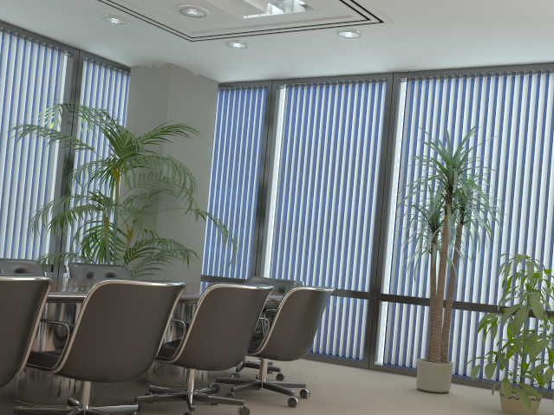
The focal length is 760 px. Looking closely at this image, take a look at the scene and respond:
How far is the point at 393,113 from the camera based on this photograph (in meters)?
7.77

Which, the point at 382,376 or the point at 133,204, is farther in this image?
the point at 133,204

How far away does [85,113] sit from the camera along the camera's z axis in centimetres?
847

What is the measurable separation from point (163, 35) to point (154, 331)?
13.3 feet

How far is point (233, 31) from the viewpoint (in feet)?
22.9

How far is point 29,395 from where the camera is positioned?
4.82 metres

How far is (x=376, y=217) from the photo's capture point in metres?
7.75

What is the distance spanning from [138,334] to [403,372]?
4028 mm

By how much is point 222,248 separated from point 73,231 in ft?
5.54

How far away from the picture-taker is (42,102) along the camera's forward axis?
26.3ft

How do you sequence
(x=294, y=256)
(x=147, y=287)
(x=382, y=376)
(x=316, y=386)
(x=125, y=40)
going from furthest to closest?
(x=294, y=256)
(x=125, y=40)
(x=382, y=376)
(x=316, y=386)
(x=147, y=287)

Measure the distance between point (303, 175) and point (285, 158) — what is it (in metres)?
0.31

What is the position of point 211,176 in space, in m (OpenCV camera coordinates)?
(-0.78, -0.37, 9.22)

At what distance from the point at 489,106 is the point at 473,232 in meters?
1.24

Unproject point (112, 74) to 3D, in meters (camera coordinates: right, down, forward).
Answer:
(-1.82, -1.46, 8.76)

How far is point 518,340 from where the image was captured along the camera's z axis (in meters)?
5.65

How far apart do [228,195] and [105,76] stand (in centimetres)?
189

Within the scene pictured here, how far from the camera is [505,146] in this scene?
7.14 meters

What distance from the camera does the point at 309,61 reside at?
7.78 metres

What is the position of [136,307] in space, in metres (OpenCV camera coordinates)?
(-0.71, 0.51, 3.93)

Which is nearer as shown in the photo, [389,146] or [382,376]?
[382,376]

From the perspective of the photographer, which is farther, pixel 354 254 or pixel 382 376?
pixel 354 254

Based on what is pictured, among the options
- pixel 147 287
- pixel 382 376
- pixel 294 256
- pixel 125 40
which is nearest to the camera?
pixel 147 287
